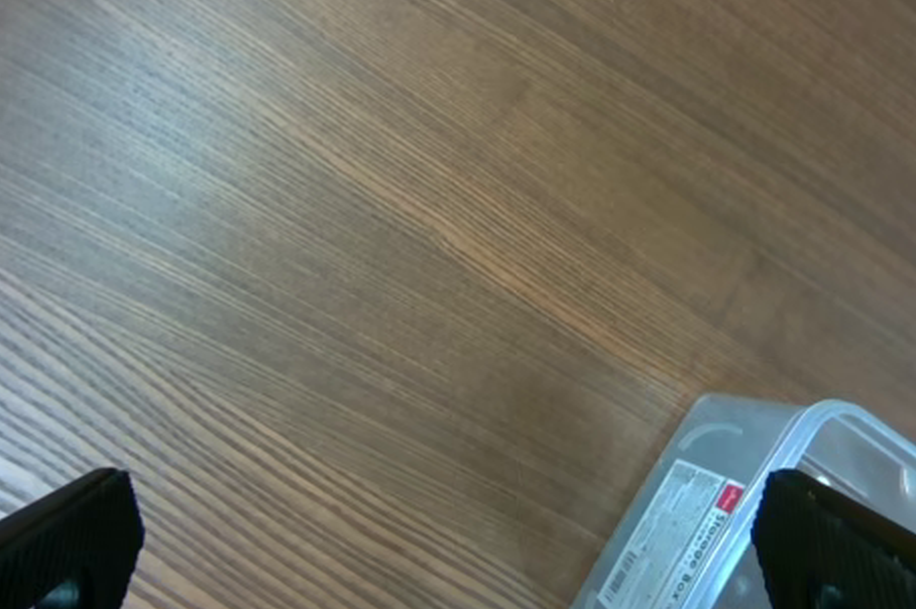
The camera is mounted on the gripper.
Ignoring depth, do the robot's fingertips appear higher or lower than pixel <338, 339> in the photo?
The robot's fingertips are lower in the photo.
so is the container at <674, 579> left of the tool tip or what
no
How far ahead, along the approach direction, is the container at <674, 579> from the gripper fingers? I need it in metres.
It's 0.118 metres.
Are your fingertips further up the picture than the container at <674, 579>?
Yes.
